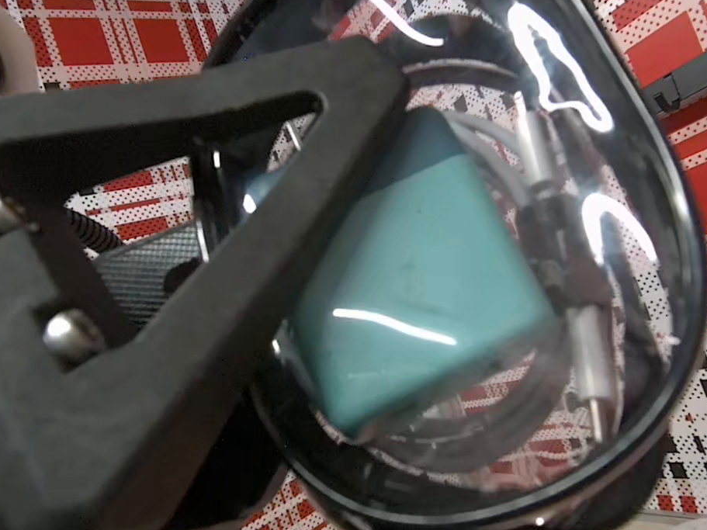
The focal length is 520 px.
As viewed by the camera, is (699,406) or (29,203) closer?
(29,203)

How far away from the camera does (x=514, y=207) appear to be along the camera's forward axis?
8.9cm

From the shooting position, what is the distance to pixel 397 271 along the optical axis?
3.38 inches

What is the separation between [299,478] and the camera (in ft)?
0.282

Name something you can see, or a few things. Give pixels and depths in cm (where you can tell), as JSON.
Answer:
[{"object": "black oval case", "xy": [454, 5], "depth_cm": 9.6}, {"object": "coiled cable", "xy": [488, 429]}, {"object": "teal adapter", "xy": [407, 281], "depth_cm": 8.5}]

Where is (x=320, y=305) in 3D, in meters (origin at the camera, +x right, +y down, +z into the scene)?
(-0.005, 0.006, 0.087)

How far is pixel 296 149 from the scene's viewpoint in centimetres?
9.4

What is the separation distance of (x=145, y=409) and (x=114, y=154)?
0.042 m

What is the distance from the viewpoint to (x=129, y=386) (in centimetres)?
6.6

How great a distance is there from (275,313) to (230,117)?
0.032 meters

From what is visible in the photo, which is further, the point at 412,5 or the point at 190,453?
the point at 412,5

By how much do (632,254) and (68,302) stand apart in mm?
83

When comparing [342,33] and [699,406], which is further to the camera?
[699,406]

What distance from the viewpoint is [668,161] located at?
77mm

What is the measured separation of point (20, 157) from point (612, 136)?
0.092m

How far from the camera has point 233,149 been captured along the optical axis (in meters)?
0.095

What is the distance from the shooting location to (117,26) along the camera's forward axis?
839mm

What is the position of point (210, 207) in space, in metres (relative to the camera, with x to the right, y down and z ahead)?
(-0.026, -0.010, 0.097)
